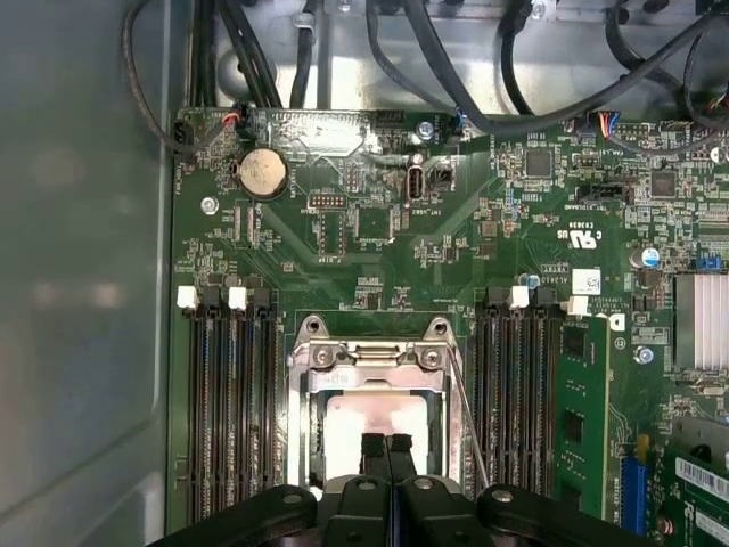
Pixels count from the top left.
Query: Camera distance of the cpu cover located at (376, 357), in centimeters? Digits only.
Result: 19.3
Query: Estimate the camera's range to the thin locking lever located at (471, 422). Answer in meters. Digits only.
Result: 0.197
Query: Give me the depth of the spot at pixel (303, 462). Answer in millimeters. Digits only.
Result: 194
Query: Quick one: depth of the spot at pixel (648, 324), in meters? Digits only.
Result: 0.203
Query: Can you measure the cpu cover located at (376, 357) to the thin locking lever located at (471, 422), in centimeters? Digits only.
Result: 5.1
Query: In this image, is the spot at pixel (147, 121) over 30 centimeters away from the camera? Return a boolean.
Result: False
